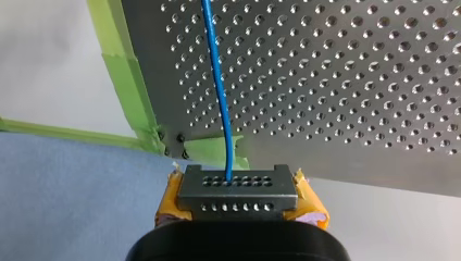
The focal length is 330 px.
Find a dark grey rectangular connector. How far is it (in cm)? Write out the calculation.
Location: (253, 198)
Opposite edges: (178, 193), (296, 193)
Apparent size = 296 - 178 = 118 px
True size ≈ 4.1 cm
Distance = focal length * true size / apparent size = 330 * 4.1 / 118 = 11.5 cm
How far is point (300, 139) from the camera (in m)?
0.372
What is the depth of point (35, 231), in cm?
62.9
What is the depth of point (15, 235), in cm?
63.8
